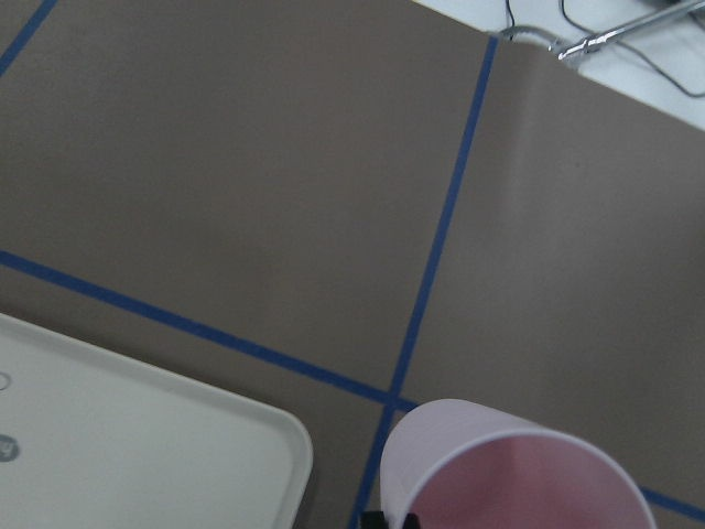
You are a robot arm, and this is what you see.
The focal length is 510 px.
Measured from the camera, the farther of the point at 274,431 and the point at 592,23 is the point at 592,23.
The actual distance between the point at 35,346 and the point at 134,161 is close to 16.4 centimetres.
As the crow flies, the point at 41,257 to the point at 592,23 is 78.1 centimetres.
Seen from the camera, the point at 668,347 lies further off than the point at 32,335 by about 12.2 centimetres.
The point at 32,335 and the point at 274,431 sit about 18.6 centimetres from each other.
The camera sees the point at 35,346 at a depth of 36.3 centimetres.
